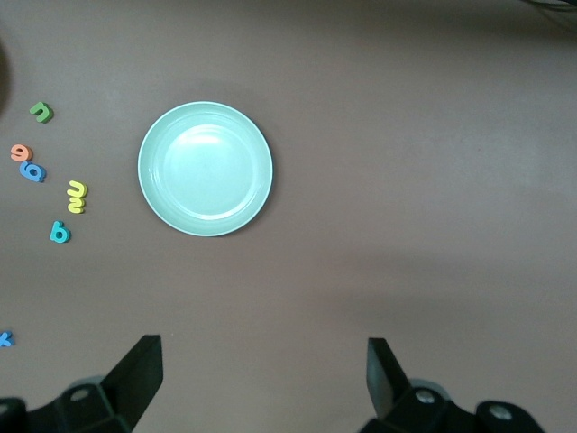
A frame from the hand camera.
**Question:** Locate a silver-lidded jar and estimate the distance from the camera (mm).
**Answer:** Not found.

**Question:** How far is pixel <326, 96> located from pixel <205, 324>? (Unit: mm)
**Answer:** 415 mm.

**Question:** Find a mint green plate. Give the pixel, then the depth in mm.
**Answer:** <206, 168>, 536 mm

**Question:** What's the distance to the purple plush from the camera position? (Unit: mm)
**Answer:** Not in frame.

